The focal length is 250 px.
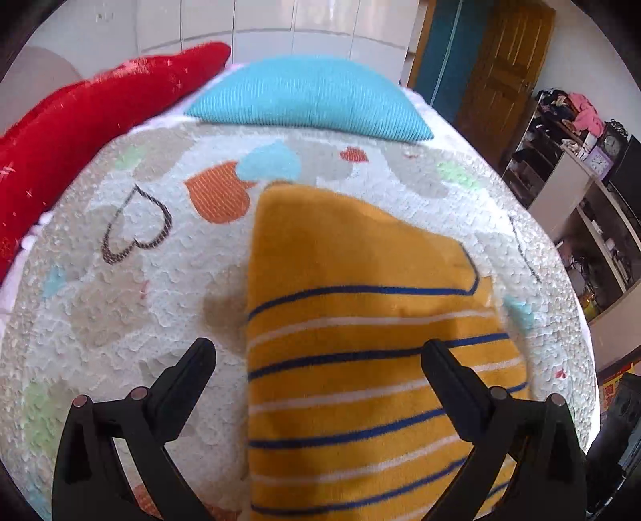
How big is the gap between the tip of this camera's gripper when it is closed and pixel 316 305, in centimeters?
1.5

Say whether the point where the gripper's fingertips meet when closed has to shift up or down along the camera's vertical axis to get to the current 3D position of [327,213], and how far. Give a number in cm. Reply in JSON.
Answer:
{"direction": "up", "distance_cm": 8.1}

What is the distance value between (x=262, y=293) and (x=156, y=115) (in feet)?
2.107

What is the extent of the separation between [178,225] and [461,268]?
28.5 cm

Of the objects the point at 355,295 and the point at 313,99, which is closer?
the point at 355,295

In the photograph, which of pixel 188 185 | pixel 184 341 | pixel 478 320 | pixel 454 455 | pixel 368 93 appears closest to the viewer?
pixel 454 455

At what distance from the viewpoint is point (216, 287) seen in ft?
0.663

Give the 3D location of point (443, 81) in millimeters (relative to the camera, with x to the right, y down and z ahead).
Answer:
(1461, -2175, 1967)

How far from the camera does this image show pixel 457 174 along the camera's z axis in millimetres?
348

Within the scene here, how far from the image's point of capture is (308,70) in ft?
1.036

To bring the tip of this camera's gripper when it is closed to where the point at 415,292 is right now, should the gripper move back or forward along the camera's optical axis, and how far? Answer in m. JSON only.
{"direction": "forward", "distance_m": 0.026}

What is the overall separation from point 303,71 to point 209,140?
0.194 meters

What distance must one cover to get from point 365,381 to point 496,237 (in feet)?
0.968

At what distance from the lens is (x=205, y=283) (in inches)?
8.00

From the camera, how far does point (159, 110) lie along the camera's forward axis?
17.45 inches

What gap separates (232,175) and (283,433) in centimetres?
29.4

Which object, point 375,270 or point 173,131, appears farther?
point 173,131

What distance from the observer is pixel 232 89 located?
310 mm

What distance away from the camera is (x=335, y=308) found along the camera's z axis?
0.136m

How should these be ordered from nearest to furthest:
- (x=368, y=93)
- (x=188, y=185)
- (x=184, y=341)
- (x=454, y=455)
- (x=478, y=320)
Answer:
(x=454, y=455)
(x=478, y=320)
(x=184, y=341)
(x=188, y=185)
(x=368, y=93)

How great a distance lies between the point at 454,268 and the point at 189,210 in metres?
0.281

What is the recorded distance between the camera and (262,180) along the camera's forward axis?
0.291 meters

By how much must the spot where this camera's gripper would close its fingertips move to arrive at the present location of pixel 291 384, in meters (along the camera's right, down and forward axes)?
(-0.013, 0.023, -0.019)

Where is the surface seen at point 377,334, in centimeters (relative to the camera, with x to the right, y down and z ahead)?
(3.3, 3.7, 13.2)

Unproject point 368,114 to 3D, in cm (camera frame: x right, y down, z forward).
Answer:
(8.3, -25.3, 34.4)

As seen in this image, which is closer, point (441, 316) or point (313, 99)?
point (441, 316)

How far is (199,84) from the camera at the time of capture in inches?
22.74
